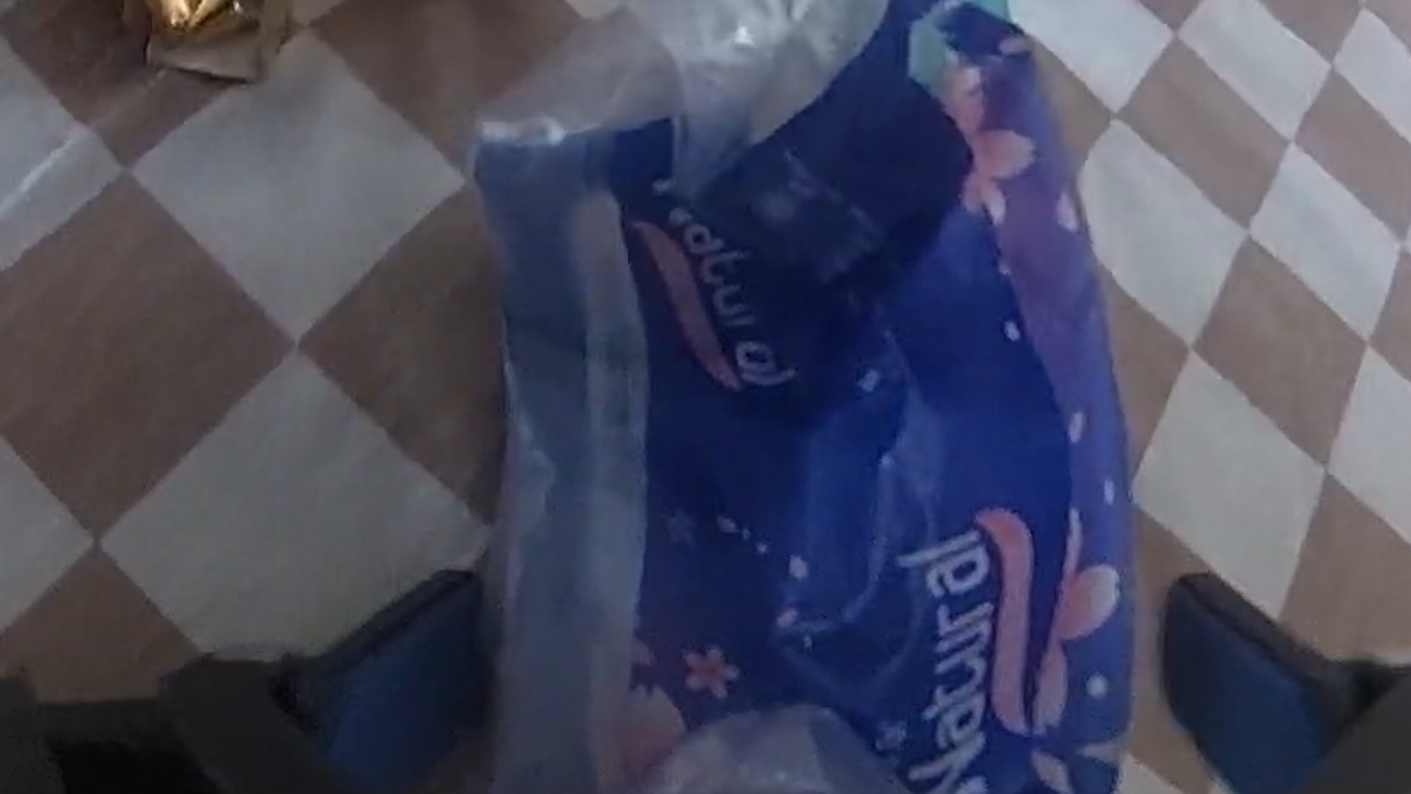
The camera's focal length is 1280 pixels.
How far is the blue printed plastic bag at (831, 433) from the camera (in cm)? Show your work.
Physical size ≈ 6.8 cm
Edge pixels: (508, 432), (1124, 434)
Apparent size = √((1124 - 508)² + (434 - 432)²) = 616 px
Depth = focal length · physical size / apparent size = 1280 · 6.8 / 616 = 14.1 cm
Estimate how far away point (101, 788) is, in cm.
7.5
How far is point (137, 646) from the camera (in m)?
0.14
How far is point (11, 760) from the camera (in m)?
0.07
